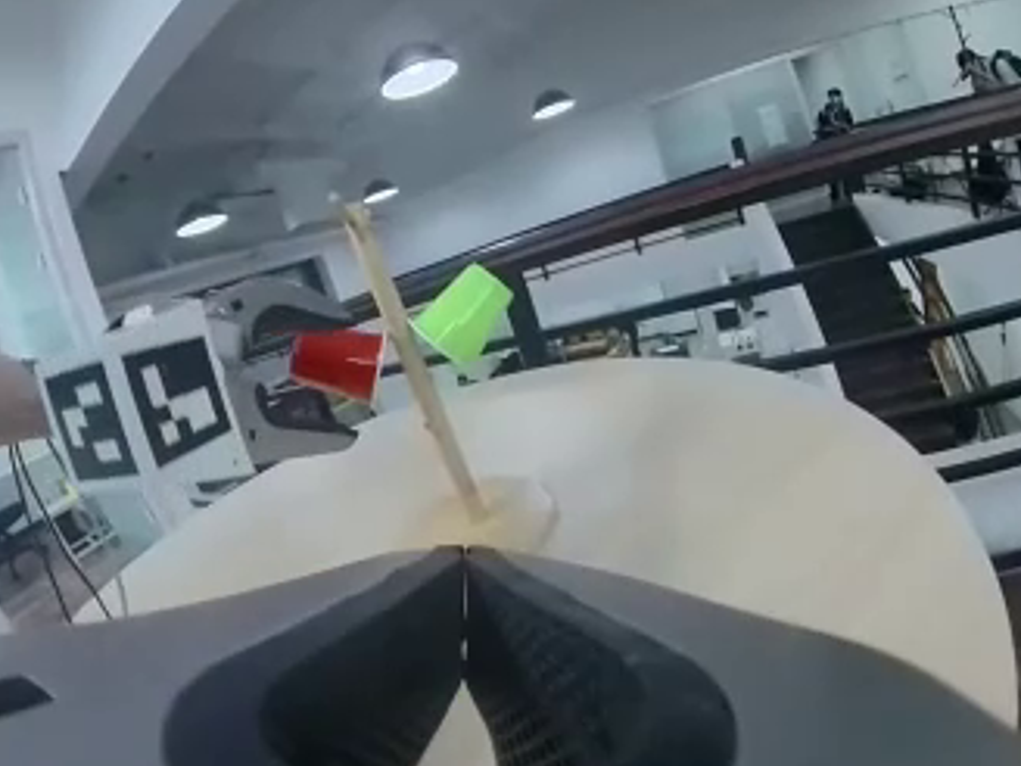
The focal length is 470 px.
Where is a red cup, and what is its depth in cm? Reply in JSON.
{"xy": [340, 362], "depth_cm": 34.0}
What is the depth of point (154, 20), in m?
1.21
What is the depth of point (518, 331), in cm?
111.1
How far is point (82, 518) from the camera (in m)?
2.46
